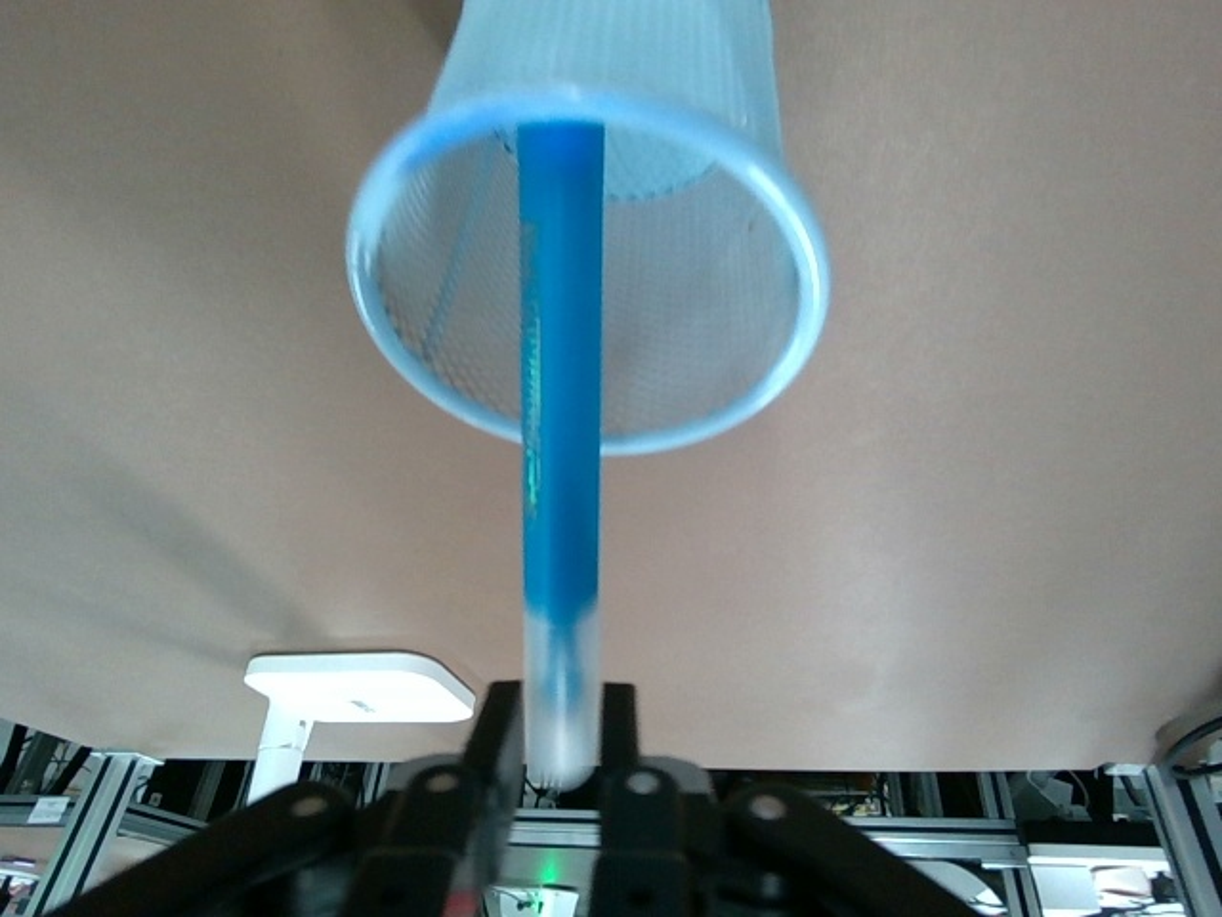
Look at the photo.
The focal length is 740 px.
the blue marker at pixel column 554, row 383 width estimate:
1.3 cm
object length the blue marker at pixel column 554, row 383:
12.1 cm
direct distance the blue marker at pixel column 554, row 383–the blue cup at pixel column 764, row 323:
6.0 cm
